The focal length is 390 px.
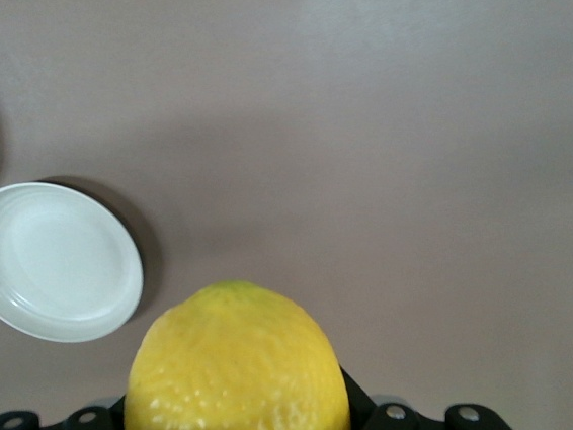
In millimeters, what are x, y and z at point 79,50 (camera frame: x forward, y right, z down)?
(365, -195, -156)

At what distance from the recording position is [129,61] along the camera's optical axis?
0.370m

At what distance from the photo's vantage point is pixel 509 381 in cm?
52.1

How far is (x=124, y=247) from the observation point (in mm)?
421

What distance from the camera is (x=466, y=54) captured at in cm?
37.7

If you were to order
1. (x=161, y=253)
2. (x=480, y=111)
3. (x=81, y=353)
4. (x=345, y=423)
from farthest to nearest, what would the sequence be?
(x=81, y=353), (x=161, y=253), (x=480, y=111), (x=345, y=423)

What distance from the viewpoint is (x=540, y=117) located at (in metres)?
0.400

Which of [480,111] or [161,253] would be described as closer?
[480,111]

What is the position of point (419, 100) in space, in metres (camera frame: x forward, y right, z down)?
(0.391, 0.131, -0.113)

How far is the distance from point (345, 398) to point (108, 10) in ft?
1.264

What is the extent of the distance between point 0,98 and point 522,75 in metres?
0.511

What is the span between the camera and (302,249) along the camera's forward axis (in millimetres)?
444

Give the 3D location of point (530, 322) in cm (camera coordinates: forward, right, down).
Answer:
(48.8, 30.4, 13.4)

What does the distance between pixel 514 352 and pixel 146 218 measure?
1.596ft

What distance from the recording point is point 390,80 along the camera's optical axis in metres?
0.383

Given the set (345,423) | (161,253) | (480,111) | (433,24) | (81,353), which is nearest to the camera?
(345,423)

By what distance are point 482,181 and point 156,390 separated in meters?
0.411

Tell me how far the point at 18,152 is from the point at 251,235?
25.6 centimetres

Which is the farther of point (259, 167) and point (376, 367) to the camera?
point (376, 367)

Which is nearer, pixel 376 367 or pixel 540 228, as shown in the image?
pixel 540 228

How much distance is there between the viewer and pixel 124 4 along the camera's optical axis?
353 mm

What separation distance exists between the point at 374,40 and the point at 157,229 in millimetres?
293

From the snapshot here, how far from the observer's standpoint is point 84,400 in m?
0.508
